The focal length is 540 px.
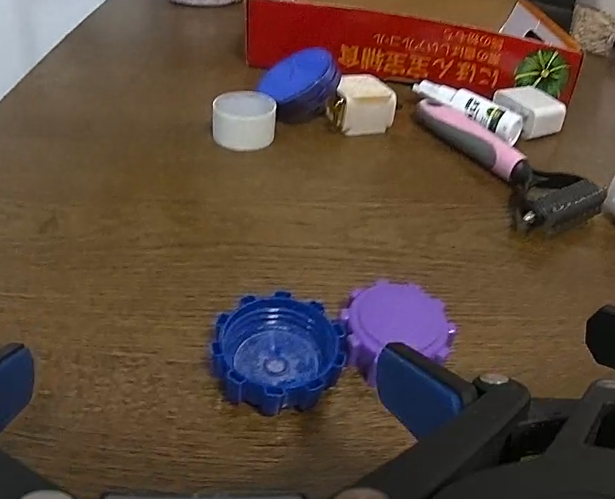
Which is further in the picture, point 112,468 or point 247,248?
point 247,248

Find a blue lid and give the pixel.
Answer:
[300,81]

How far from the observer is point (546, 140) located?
42.9cm

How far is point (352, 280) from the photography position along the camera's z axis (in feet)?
0.884

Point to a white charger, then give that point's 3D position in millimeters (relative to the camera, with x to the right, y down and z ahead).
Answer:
[531, 111], at (189, -109, 409)

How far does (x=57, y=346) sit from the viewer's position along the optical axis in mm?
214

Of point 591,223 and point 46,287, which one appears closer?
point 46,287

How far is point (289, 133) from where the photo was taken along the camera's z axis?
382mm

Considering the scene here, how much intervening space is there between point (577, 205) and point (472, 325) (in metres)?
0.127

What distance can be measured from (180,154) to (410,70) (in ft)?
0.782

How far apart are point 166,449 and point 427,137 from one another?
0.998ft

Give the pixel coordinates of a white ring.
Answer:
[244, 120]

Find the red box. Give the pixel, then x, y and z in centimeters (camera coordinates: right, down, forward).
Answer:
(412, 52), at (9.9, -17.3, 45.4)

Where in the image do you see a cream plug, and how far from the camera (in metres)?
(365, 104), 0.377 metres

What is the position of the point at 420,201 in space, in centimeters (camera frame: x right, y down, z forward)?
(7.1, -2.9, 33.2)

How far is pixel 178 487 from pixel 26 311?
11.5 cm

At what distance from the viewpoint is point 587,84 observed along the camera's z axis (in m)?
0.583

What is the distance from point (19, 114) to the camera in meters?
0.374

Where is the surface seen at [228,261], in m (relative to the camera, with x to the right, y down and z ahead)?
(-0.040, 0.006, 0.270)

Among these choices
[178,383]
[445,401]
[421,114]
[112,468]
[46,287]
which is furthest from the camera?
[421,114]

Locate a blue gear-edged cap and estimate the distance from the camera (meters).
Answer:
(275,362), 0.205 meters

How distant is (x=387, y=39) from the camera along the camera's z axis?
0.448 metres

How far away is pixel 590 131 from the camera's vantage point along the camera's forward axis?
0.464 meters
